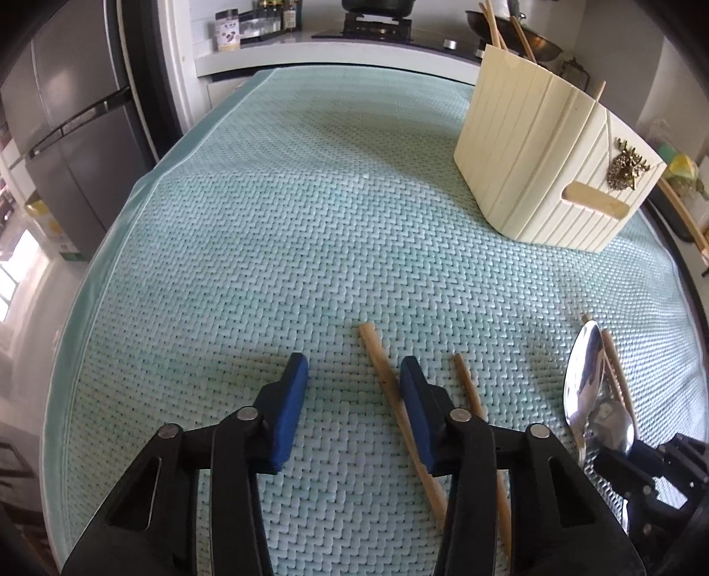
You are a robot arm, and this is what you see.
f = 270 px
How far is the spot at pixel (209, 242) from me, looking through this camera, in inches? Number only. 6.3
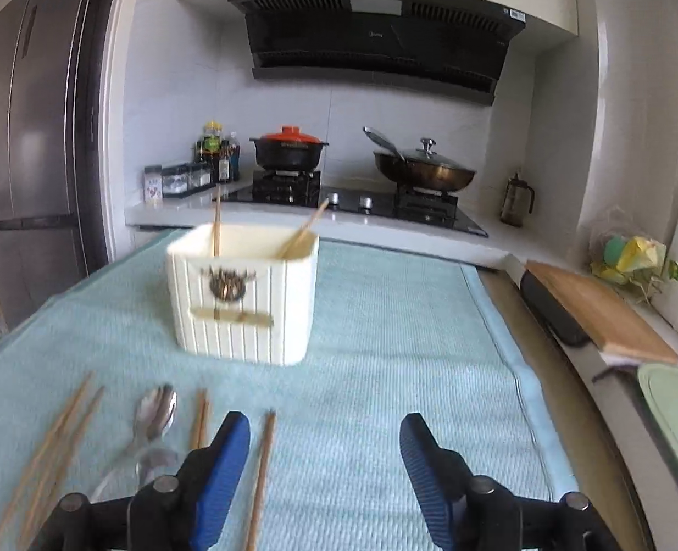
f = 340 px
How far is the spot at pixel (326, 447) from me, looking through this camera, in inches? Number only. 10.4
